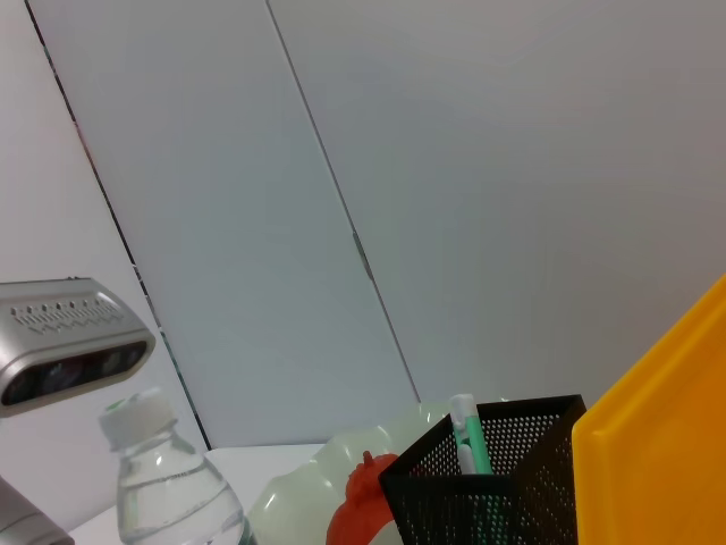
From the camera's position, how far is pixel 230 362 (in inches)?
34.05

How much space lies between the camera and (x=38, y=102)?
0.898m

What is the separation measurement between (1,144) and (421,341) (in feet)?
1.939

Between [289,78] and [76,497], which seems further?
[76,497]

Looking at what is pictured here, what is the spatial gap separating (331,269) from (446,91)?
22.7 cm

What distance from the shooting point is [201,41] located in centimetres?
71.8

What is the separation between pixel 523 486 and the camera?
26.7cm

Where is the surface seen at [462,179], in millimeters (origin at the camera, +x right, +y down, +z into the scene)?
(76, -78, 566)

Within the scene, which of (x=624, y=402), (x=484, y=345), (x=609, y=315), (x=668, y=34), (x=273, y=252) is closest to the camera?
(x=624, y=402)

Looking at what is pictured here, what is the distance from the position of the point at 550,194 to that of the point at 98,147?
636 millimetres

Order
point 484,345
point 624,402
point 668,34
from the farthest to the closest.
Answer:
point 484,345
point 668,34
point 624,402

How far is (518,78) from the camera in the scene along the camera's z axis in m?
0.509

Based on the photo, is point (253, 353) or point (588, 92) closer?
point (588, 92)

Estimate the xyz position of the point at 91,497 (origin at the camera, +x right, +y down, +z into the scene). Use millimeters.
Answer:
(-345, 277, 857)

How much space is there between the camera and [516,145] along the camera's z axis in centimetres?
52.6

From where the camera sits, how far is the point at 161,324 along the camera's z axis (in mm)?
944

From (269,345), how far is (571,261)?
0.398 metres

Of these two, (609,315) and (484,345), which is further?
(484,345)

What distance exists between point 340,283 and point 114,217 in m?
0.408

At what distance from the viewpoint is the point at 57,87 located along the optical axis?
91.9cm

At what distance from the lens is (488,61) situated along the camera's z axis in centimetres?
52.1

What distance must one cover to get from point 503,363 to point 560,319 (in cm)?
7.4

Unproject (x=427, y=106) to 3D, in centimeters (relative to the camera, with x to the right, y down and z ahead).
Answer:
(4.7, -13.8, 56.6)
